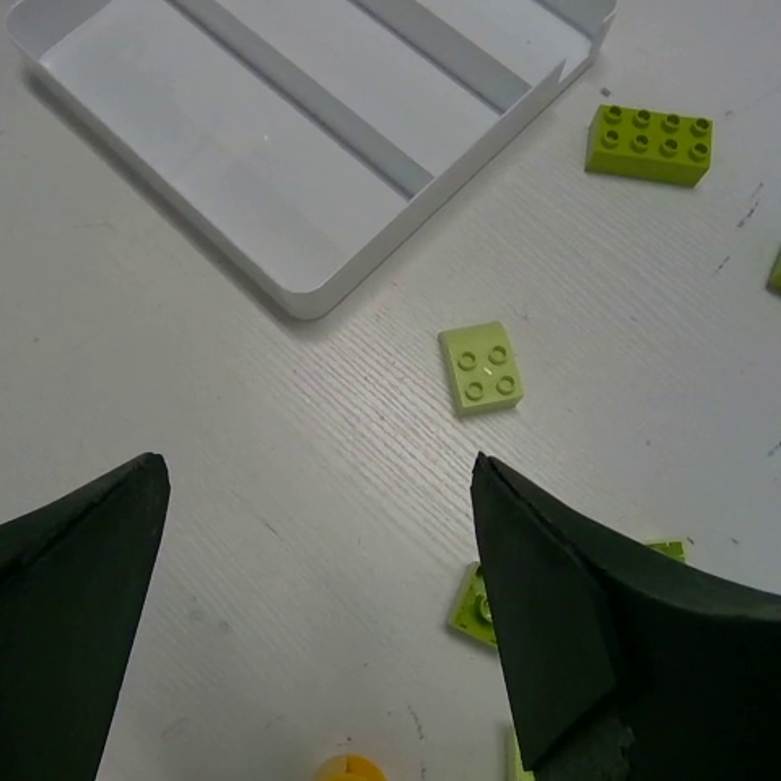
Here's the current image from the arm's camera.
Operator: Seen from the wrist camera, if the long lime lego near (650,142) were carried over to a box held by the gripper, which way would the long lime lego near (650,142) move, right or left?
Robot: Left.
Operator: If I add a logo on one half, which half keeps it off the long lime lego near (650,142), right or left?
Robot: Left.
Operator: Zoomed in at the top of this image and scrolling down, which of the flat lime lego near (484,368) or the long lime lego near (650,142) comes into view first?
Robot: The long lime lego.
